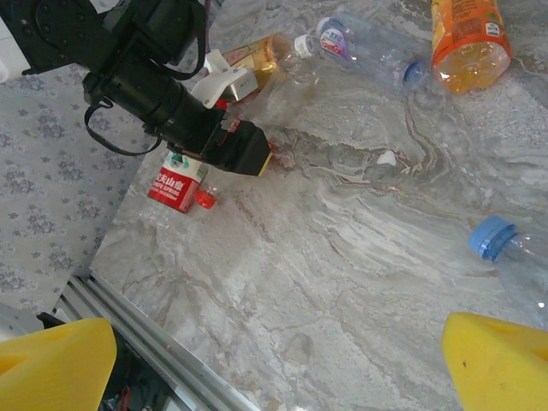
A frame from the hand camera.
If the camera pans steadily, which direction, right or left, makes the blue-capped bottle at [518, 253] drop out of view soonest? left
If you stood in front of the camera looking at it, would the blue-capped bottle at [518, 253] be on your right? no
